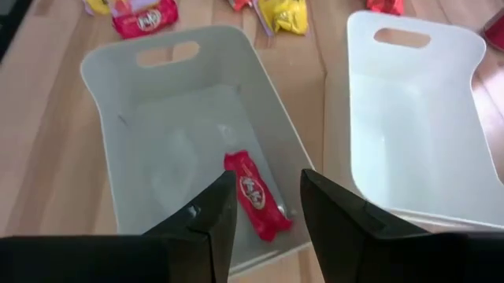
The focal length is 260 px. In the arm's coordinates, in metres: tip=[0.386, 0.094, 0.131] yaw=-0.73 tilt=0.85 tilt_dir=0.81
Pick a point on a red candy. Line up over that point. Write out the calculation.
Red candy: pixel (255, 206)
Spot straight below the gripper: (259, 228)
Offset right in the image: about -0.003 m
Offset up in the image: about 0.019 m
Image right, in the arm's axes = (cos(yaw), sin(yaw)) = (cos(-0.73), sin(-0.73)) = (0.745, -0.667)
Image up, in the arm's axes = (-sin(yaw), cos(yaw)) = (0.667, 0.745)
Move = offset right * image right + offset up * image up = -0.003 * (0.745, -0.667) + 0.019 * (0.667, 0.745) = (0.010, 0.016) m
Target = tip + move = (0.386, 0.094) + (0.010, 0.016) = (0.396, 0.110) m
Distance to move = sqrt(0.010^2 + 0.016^2) = 0.019 m
Lined up to begin with (within 0.02 m)? 0.019 < 0.02, so yes
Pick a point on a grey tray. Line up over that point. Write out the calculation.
Grey tray: pixel (142, 125)
Spot straight below the gripper: (259, 228)
Offset right in the image: about -0.118 m
Offset up in the image: about 0.101 m
Image right, in the arm's axes = (cos(yaw), sin(yaw)) = (cos(-0.73), sin(-0.73)) = (0.745, -0.667)
Image up, in the arm's axes = (-sin(yaw), cos(yaw)) = (0.667, 0.745)
Move = offset right * image right + offset up * image up = -0.118 * (0.745, -0.667) + 0.101 * (0.667, 0.745) = (-0.021, 0.154) m
Target = tip + move = (0.386, 0.094) + (-0.021, 0.154) = (0.365, 0.248) m
Distance to move = sqrt((-0.021)^2 + 0.154^2) = 0.155 m
Lined up to begin with (within 0.02 m)? 0.155 >= 0.02, so no
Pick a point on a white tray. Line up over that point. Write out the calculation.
White tray: pixel (416, 102)
Spot straight below the gripper: (259, 228)
Offset right in the image: about 0.192 m
Offset up in the image: about 0.148 m
Image right, in the arm's axes = (cos(yaw), sin(yaw)) = (cos(-0.73), sin(-0.73)) = (0.745, -0.667)
Image up, in the arm's axes = (-sin(yaw), cos(yaw)) = (0.667, 0.745)
Move = offset right * image right + offset up * image up = 0.192 * (0.745, -0.667) + 0.148 * (0.667, 0.745) = (0.242, -0.018) m
Target = tip + move = (0.386, 0.094) + (0.242, -0.018) = (0.628, 0.076) m
Distance to move = sqrt(0.242^2 + (-0.018)^2) = 0.243 m
Lined up to begin with (within 0.02 m)? 0.243 >= 0.02, so no
